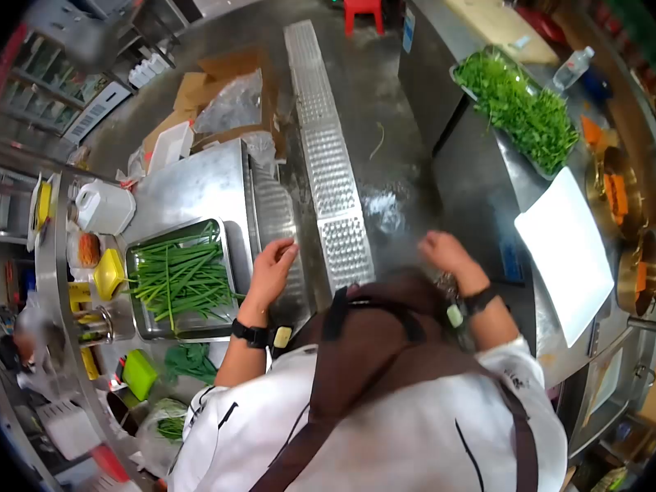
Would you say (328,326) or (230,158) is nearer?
(328,326)

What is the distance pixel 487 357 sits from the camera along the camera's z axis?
0.300 meters

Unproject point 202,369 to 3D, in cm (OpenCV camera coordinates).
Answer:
(-33.9, 33.4, 56.2)

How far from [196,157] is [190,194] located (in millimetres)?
122

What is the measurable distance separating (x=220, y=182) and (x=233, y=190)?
0.160 feet

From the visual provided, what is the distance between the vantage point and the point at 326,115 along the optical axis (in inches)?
56.50

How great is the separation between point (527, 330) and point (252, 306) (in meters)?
0.703

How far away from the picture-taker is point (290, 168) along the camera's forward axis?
1.423 meters

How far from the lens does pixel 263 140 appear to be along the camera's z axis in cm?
102.2

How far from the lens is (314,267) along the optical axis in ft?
4.398

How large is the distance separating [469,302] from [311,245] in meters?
1.026

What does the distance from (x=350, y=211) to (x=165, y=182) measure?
0.967 metres

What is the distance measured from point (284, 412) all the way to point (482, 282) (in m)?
0.376

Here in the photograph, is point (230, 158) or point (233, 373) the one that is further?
point (230, 158)

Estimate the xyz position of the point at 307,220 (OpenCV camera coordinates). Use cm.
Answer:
(-11.1, -13.7, 137.7)

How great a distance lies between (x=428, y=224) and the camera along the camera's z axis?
1367mm

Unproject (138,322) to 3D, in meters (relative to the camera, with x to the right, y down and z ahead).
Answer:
(-0.569, 0.233, 0.575)

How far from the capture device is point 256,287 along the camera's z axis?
1.284 feet

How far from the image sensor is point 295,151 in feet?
4.677

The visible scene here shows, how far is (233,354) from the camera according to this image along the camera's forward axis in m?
0.358

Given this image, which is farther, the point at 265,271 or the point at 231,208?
the point at 231,208
